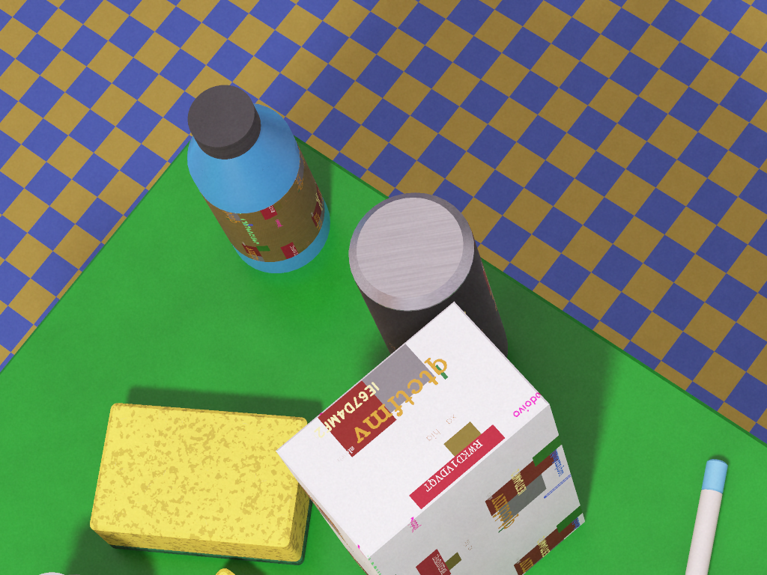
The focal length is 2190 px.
Along the camera's viewing axis, the can at pixel 420,268 is 91 centimeters out.
The camera is separated from the box at pixel 440,461 by 83 centimeters.
Between the surface at 669,43 and the sponge at pixel 201,485, the object deeper in the scene is the surface at 669,43.
The bottle at pixel 255,180 lies at roughly 98 centimeters from the camera.
The surface at 429,159 has a depth from the camera of 209 centimeters.
The z-distance from the camera to the surface at 82,188 is 214 centimeters.
